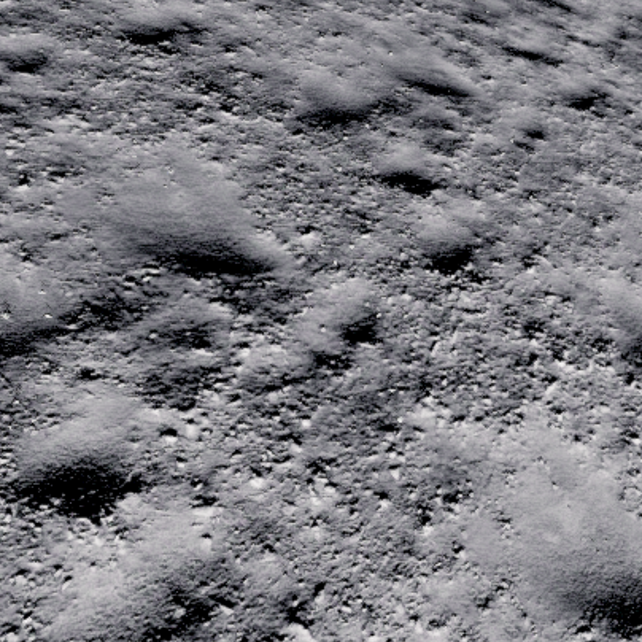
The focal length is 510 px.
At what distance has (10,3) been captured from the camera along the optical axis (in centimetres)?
531

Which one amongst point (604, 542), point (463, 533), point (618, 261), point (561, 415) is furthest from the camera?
point (618, 261)

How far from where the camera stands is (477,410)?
415 centimetres

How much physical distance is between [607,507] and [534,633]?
47.4 inches

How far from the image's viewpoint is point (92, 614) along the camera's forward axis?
292 cm

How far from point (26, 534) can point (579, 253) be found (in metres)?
5.49

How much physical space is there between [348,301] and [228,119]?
7.81 feet

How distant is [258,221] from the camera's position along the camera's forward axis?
15.1ft

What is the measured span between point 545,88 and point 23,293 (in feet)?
23.1

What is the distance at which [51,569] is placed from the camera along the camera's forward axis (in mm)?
2981

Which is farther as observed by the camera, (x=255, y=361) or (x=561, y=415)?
(x=561, y=415)

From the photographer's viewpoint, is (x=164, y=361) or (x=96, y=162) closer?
(x=164, y=361)

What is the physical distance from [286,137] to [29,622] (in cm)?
447

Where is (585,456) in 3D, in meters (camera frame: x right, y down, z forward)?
(2.20, 1.12, 4.19)

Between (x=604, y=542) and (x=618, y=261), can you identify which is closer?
(x=604, y=542)

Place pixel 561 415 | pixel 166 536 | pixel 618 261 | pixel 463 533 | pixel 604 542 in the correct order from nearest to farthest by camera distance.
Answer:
pixel 166 536
pixel 463 533
pixel 604 542
pixel 561 415
pixel 618 261

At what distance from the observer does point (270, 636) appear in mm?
3057

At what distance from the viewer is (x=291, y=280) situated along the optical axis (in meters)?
4.37

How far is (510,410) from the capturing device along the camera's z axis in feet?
13.9

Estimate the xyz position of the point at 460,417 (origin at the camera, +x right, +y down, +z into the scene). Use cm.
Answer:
(112, 77, 408)

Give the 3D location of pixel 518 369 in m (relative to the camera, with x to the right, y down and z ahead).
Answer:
(1.76, 0.42, 4.46)

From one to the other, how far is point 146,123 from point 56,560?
380 cm

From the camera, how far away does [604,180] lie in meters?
6.26
